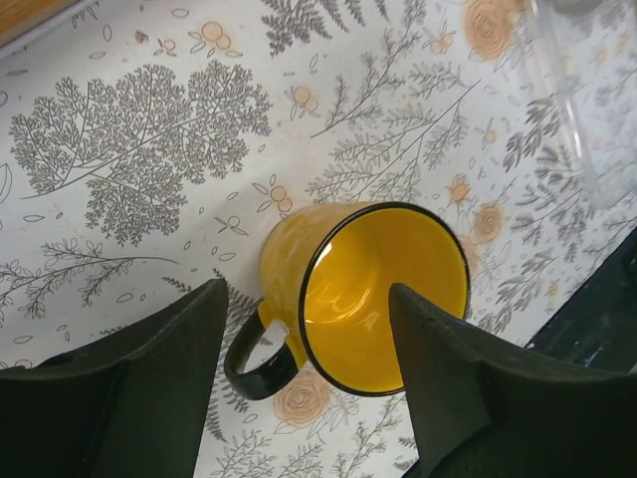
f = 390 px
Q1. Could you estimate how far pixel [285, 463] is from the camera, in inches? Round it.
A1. 10 in

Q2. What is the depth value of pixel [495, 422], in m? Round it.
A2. 0.06 m

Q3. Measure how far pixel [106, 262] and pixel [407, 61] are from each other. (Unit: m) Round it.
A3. 0.22 m

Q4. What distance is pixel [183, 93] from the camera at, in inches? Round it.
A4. 8 in

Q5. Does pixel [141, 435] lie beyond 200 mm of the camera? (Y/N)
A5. N

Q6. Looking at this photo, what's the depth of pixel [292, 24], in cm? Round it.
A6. 23 cm

